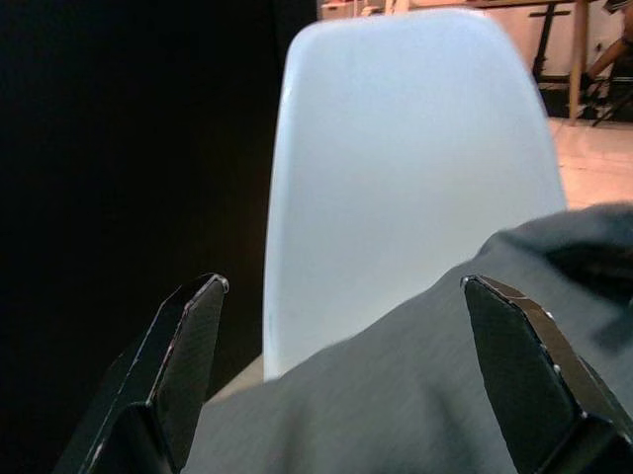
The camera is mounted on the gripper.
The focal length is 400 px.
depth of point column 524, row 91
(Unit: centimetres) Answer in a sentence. I'd say 43.6cm.
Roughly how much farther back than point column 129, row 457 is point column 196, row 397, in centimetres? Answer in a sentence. Point column 196, row 397 is 2.1cm farther back.
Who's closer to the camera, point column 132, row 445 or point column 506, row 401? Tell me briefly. Point column 132, row 445.
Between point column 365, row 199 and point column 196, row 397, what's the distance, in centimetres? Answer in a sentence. I get 35.3cm.
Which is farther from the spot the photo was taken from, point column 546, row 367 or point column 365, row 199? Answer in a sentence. That's point column 365, row 199.
